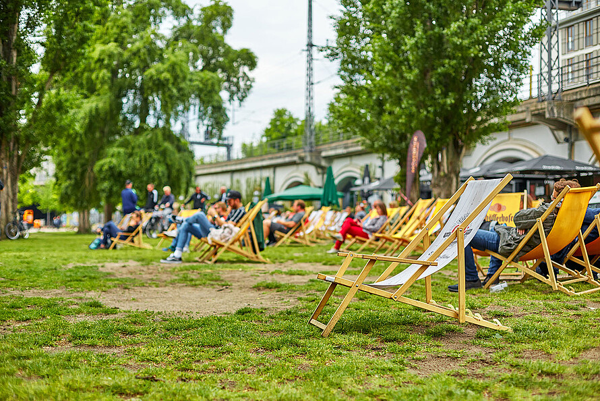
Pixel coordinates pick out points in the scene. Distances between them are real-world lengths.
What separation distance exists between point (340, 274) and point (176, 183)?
19493 millimetres

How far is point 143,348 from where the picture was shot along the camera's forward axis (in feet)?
10.3

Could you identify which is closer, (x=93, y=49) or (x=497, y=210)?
(x=497, y=210)

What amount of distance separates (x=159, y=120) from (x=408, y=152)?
12.9 m

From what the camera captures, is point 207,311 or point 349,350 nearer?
point 349,350

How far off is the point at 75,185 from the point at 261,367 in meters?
21.3

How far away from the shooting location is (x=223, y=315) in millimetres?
4281

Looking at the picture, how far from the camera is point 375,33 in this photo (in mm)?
14664

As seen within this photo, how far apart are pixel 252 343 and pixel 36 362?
3.78 ft

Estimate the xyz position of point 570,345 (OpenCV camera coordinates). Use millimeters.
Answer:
(1490, 796, 3076)

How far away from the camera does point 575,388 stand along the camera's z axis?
7.57ft

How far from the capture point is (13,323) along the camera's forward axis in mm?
3826

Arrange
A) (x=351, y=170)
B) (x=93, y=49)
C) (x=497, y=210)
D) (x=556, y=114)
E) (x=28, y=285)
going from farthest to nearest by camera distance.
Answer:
(x=351, y=170), (x=93, y=49), (x=556, y=114), (x=497, y=210), (x=28, y=285)

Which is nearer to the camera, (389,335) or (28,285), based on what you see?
(389,335)

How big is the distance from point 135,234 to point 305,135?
22276 millimetres

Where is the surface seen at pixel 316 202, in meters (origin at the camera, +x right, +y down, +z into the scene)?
(1.07, 0.11, 36.28)

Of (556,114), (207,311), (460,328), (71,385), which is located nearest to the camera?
(71,385)

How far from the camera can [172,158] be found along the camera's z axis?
864 inches

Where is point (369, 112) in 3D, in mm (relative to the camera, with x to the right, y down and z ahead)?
(2011, -2536, 16109)

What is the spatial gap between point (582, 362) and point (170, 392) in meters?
1.95

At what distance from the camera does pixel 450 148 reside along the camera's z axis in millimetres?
13562

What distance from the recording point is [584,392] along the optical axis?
2262mm

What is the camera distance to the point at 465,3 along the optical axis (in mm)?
12273
